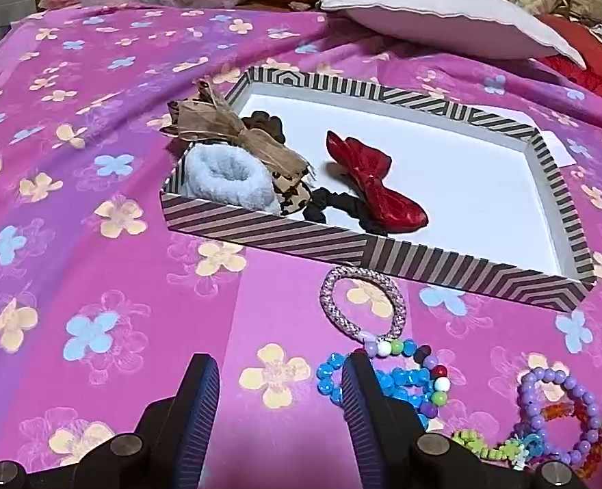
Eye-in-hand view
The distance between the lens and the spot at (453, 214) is 34.8 centimeters.
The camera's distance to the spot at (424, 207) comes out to 35.0 centimeters.
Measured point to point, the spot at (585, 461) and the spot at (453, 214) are 22.8 centimeters apart.
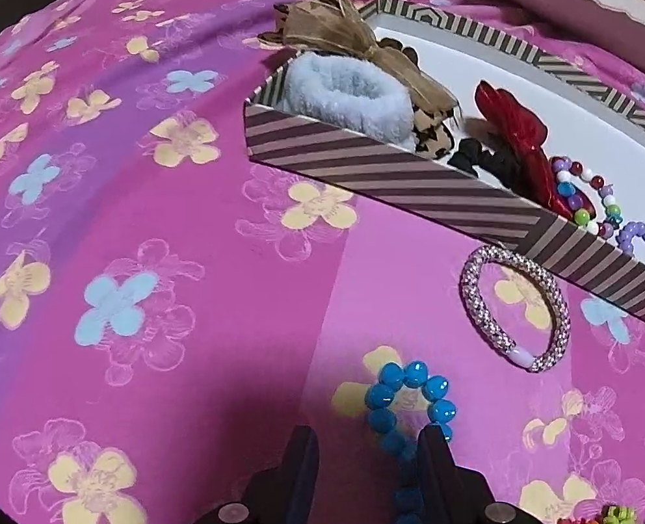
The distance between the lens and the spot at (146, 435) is 13.0 centimeters.
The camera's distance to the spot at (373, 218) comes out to 19.4 centimeters.
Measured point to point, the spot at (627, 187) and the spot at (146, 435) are 34.4 centimeters apart.
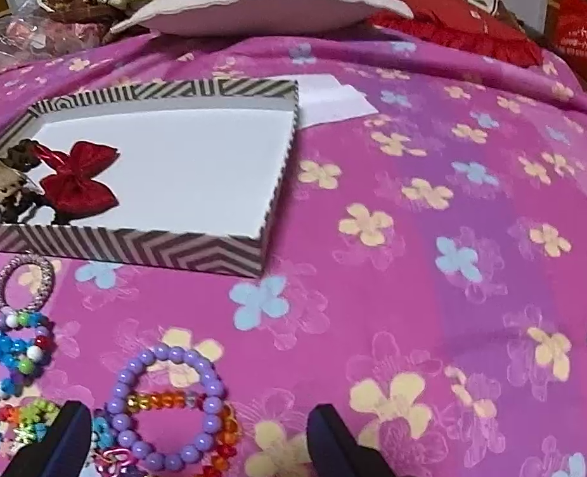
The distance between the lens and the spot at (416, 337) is 21.7 centimeters.
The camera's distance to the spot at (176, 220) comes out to 28.0 centimeters.
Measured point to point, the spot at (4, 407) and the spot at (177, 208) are 19.0 centimeters apart.
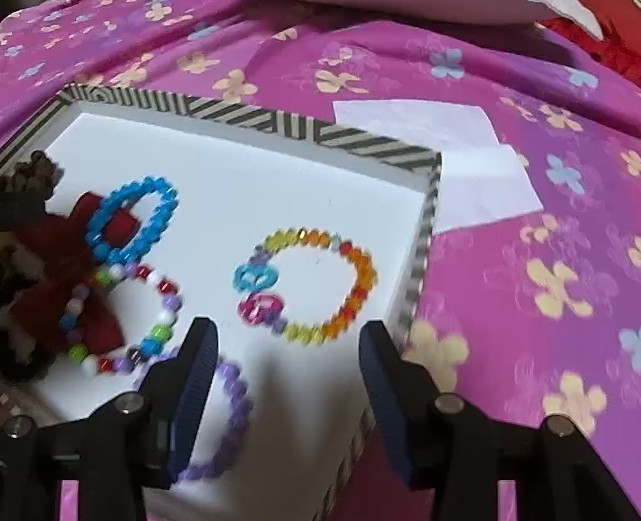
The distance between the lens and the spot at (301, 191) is 24.5 centimeters.
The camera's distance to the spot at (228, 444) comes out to 16.4 centimeters.
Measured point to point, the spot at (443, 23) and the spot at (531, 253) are 30.3 centimeters apart.
